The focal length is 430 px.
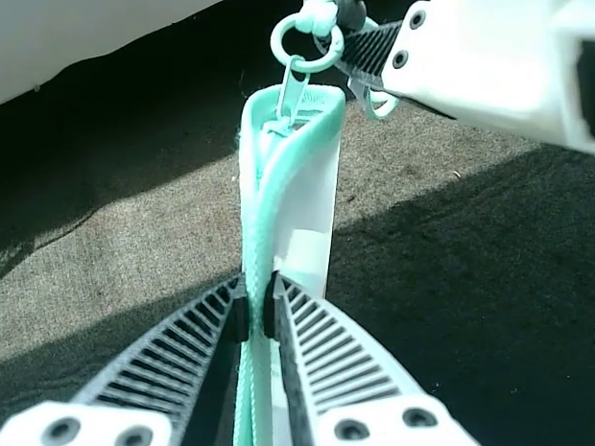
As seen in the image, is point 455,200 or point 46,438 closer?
point 46,438

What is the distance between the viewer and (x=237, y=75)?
43.7 cm

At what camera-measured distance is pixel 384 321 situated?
1.052 feet

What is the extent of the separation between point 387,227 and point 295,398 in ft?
0.870

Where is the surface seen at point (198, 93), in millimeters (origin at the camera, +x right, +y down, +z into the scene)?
(-101, -131, 442)

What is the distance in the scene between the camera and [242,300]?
128 millimetres

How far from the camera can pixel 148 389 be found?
0.087 meters

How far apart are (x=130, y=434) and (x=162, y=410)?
0.013 metres

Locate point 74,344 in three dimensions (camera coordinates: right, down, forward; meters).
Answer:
(-0.194, 0.106, 0.376)

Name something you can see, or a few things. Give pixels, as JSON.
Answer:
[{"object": "zipper pull ring", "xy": [306, 37]}]

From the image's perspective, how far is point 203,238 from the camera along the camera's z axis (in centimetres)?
38.2

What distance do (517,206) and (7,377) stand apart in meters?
0.452

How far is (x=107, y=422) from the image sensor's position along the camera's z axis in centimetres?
7.2

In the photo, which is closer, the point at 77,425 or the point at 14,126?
the point at 77,425

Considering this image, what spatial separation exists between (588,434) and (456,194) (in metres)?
0.180

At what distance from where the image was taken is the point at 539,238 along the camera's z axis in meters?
0.314

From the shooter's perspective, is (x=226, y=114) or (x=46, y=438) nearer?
(x=46, y=438)

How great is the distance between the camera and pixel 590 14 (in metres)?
0.106
